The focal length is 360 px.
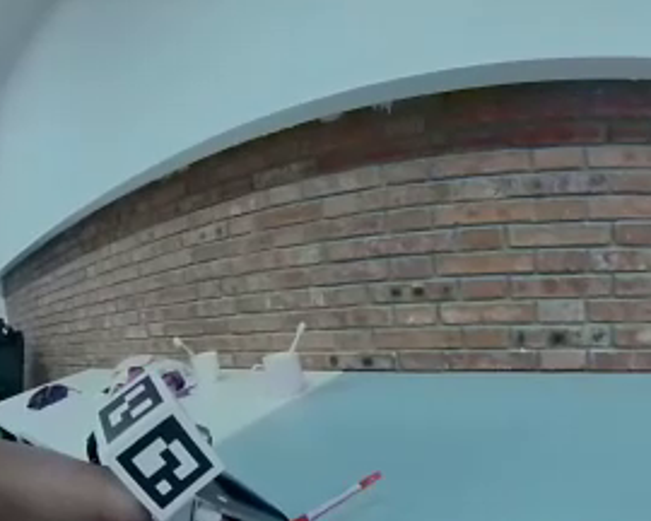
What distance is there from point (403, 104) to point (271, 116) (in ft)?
1.04

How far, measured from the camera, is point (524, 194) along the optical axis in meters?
0.73

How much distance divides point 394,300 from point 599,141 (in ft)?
1.98

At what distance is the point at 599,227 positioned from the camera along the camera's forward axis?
2.077ft

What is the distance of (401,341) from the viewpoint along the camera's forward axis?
2.963 ft

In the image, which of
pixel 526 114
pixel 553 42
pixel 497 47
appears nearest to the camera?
pixel 553 42

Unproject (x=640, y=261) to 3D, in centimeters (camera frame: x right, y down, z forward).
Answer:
(62.9, -3.6, 57.7)

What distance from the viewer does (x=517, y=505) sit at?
0.29 metres

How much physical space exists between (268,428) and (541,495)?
0.52m

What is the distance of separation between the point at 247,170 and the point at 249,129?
172 millimetres

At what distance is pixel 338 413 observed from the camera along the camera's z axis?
2.255 ft

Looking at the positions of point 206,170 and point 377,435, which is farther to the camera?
point 206,170

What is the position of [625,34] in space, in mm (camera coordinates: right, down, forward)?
(482, -472, 510)

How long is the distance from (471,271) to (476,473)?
1.695 feet

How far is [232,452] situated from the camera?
1.981 feet

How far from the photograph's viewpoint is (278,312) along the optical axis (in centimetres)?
113.0

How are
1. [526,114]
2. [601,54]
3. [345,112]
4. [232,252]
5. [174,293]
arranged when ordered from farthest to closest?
[174,293] > [232,252] > [345,112] > [526,114] > [601,54]

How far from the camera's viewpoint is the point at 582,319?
646mm

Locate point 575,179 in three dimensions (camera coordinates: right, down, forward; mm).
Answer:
(498, -203, 667)

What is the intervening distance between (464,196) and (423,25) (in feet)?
1.24

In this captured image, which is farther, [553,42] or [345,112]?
[345,112]

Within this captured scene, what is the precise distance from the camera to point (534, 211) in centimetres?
71.8

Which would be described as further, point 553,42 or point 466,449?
point 553,42
